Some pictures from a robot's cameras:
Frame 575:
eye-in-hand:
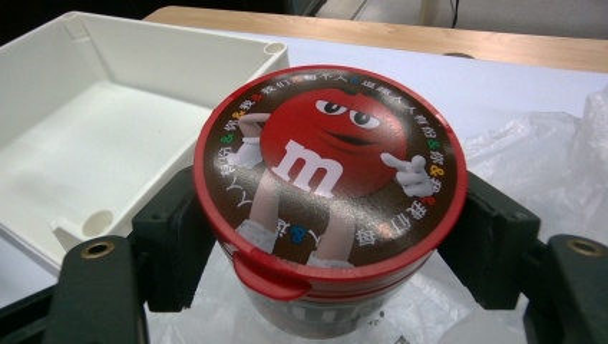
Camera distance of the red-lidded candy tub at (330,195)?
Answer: 7.3 centimeters
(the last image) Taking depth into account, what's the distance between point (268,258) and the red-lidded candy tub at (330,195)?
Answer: 2.0 centimeters
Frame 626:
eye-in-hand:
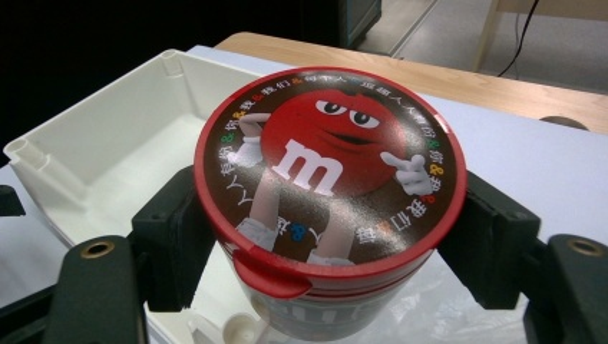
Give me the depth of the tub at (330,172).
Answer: 7.7 centimeters
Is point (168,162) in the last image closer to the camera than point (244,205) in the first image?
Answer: no
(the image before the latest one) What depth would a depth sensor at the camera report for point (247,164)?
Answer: 7.9 centimeters
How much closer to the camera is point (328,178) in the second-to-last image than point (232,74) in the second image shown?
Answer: 24.1 centimeters
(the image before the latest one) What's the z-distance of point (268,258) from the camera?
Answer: 6.4 centimeters
